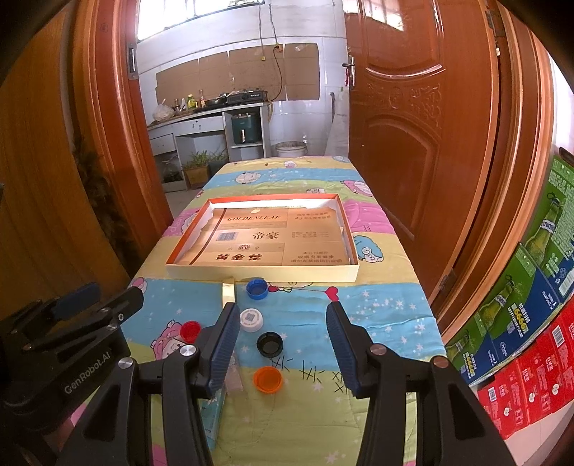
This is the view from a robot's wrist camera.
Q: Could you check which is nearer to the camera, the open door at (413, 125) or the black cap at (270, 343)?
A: the black cap
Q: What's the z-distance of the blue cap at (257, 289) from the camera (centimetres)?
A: Its depth is about 31 cm.
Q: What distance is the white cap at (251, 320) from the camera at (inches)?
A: 10 in from the camera.
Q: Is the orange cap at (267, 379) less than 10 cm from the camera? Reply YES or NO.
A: NO
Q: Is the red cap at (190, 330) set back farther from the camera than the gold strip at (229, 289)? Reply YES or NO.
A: NO
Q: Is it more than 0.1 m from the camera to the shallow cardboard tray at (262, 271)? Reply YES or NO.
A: YES
